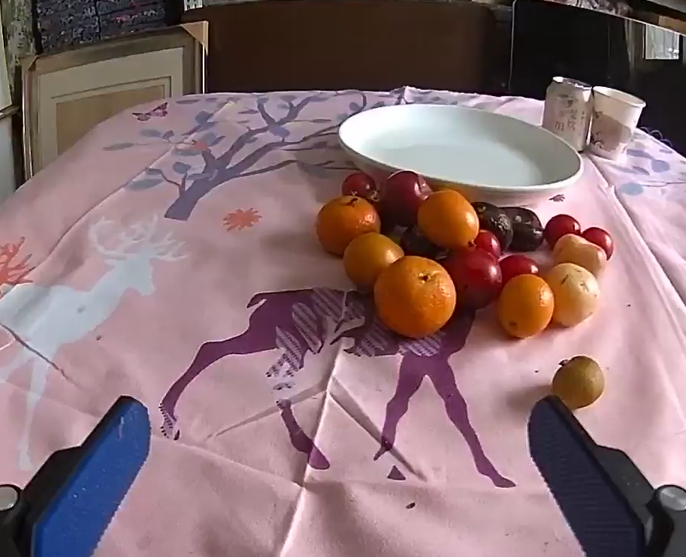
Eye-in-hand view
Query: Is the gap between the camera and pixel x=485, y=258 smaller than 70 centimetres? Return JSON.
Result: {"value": true}
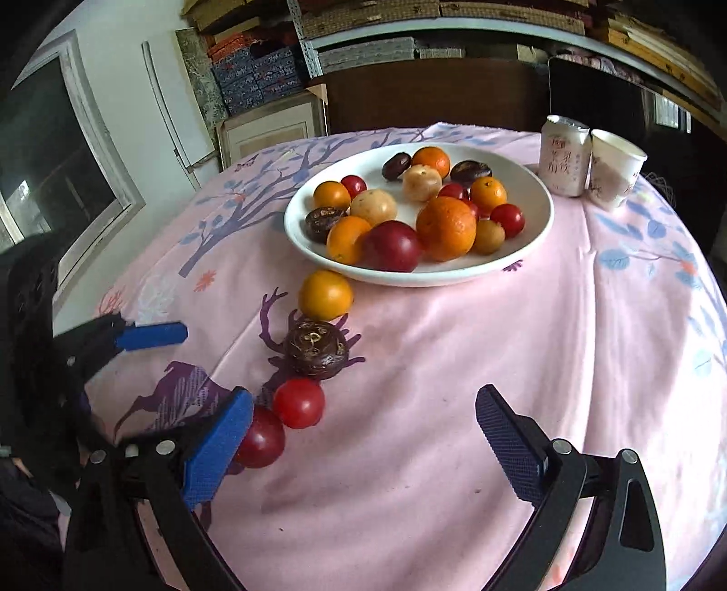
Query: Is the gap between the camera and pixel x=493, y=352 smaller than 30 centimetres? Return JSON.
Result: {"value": true}
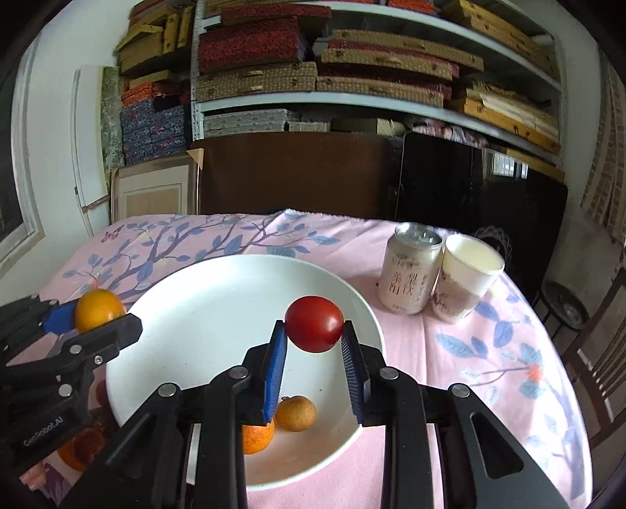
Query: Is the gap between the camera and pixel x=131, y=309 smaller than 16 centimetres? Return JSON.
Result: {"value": false}
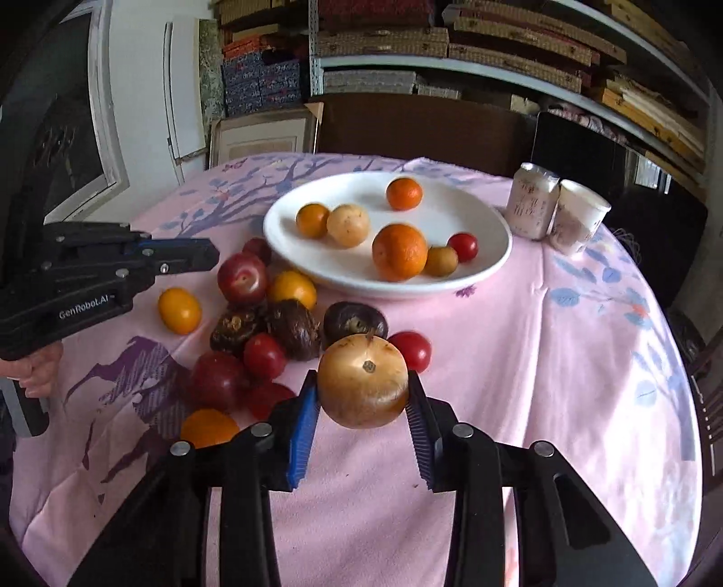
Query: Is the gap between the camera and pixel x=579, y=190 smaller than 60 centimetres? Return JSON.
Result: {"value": true}
